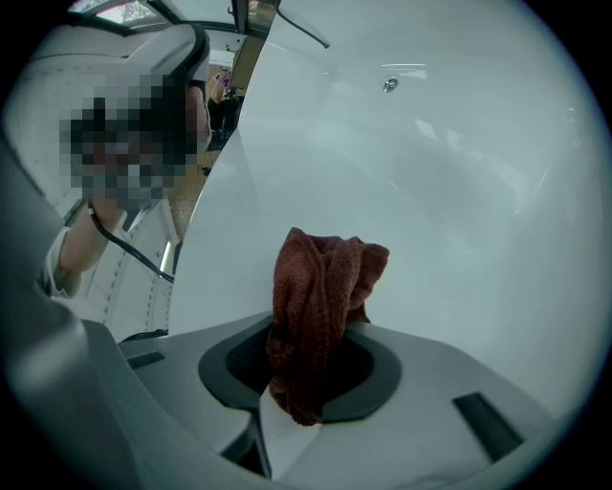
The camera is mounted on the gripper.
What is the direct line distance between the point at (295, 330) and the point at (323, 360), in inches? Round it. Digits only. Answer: 1
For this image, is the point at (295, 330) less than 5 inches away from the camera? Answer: Yes.
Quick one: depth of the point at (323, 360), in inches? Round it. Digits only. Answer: 3
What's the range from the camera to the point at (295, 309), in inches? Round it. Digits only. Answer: 3
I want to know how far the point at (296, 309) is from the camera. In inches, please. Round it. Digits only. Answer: 3
